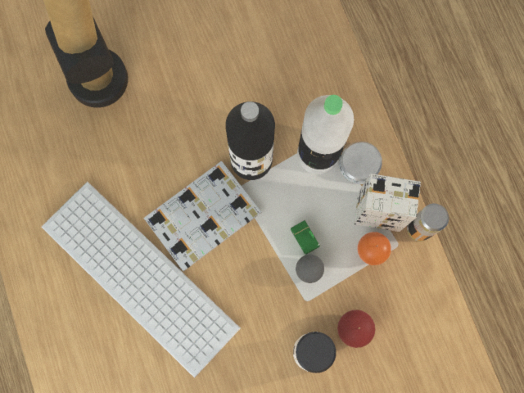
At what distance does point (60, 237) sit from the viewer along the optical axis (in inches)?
56.13

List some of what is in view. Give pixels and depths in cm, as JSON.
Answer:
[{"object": "bottle", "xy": [324, 133], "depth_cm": 123.0}]

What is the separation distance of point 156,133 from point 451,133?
3.660ft

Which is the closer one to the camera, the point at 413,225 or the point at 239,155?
the point at 239,155

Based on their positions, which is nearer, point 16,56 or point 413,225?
point 413,225

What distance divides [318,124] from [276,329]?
1.423ft

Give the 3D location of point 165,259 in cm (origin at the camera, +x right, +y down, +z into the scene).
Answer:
(-19.3, 12.6, 141.8)

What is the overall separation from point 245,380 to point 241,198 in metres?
0.36

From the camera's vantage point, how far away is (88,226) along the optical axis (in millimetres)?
1431

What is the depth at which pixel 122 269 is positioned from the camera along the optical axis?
4.625 ft

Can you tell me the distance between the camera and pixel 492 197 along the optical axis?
2.20 m

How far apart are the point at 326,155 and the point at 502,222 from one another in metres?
1.06

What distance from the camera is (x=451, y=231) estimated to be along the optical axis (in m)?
2.17

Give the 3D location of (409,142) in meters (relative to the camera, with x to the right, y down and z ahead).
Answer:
(0.467, -0.169, 2.232)

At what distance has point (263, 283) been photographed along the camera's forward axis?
1.42 m

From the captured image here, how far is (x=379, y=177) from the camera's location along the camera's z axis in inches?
51.39

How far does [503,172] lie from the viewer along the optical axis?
7.261 feet

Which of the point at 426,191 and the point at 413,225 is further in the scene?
the point at 426,191
